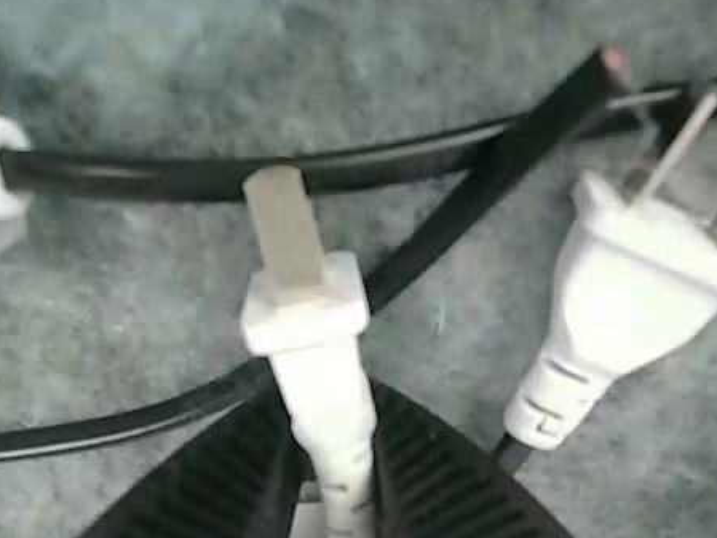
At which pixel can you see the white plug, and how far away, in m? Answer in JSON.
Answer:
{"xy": [304, 321], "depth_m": 0.089}

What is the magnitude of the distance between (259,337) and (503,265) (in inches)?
1.59

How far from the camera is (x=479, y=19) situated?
90mm

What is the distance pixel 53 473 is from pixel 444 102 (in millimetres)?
101

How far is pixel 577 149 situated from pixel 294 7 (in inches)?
1.66

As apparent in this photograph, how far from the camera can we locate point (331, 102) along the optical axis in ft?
0.320

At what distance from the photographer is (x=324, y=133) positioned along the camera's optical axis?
100mm

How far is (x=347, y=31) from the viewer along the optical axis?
93 millimetres

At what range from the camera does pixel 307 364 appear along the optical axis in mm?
96

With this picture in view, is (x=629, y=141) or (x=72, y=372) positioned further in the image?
(x=72, y=372)

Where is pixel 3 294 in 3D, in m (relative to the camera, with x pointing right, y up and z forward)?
(-0.058, -0.004, 0.121)

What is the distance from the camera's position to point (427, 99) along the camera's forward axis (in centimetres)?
9.6

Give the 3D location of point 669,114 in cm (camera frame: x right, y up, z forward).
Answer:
(4.0, 2.0, 9.2)

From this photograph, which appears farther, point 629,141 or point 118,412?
point 118,412

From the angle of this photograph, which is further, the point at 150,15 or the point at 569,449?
the point at 569,449

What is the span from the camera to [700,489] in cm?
12.6

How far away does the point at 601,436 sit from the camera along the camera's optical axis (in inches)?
4.82
